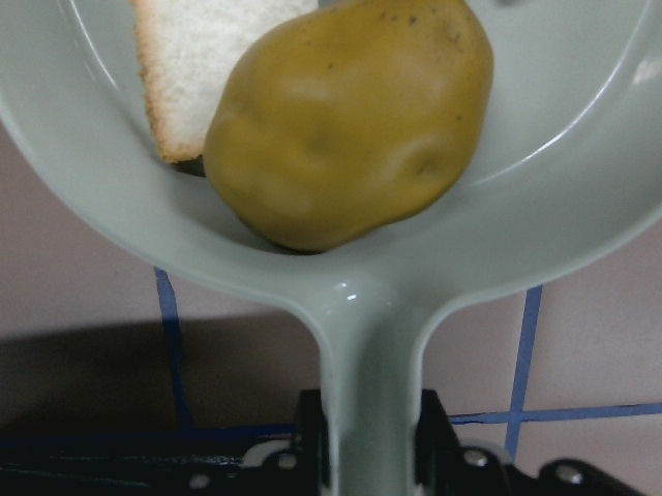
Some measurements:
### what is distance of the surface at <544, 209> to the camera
6.3 in

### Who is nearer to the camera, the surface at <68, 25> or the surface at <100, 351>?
the surface at <68, 25>

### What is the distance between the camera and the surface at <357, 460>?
5.3 in

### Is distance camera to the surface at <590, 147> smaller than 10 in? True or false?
true

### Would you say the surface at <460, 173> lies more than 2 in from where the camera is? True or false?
true

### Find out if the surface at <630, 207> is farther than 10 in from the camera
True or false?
false

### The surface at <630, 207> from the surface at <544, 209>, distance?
1.0 in

